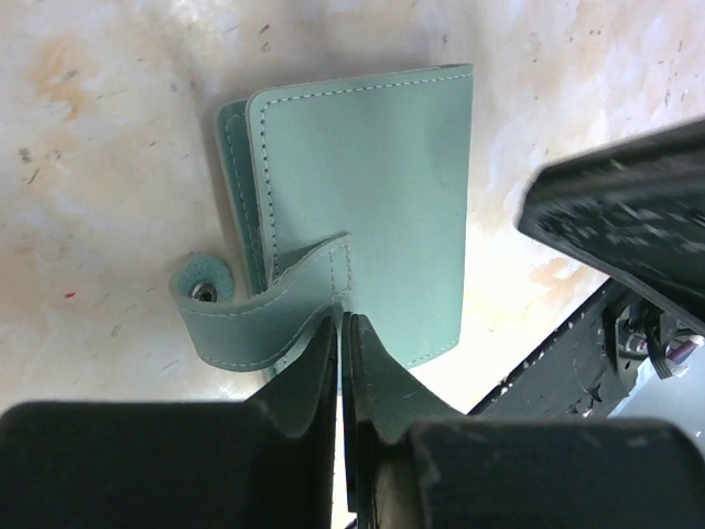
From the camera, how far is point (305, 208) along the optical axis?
127 mm

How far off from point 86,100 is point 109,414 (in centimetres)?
9.4

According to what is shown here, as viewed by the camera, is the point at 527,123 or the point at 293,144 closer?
the point at 293,144

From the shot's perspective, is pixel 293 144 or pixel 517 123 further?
pixel 517 123

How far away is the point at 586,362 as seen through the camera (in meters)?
0.290

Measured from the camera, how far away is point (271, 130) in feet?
0.375

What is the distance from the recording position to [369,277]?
14.7cm

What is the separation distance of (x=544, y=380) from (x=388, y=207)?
18.2cm

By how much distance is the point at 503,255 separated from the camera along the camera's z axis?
0.210 meters

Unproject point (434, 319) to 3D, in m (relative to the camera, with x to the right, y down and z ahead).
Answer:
(0.029, 0.019, 0.171)

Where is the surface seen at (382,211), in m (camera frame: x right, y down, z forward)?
(0.009, -0.016, 0.141)

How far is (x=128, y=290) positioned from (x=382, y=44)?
0.100 m

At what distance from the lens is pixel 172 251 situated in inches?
4.97

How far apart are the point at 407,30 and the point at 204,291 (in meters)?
0.097

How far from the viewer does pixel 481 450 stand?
0.106 ft

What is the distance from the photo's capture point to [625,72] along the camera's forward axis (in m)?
0.211

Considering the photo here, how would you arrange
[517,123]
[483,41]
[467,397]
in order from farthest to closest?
[467,397]
[517,123]
[483,41]

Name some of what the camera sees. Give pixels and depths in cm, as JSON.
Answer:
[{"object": "card holder", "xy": [367, 187], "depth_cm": 13.5}]
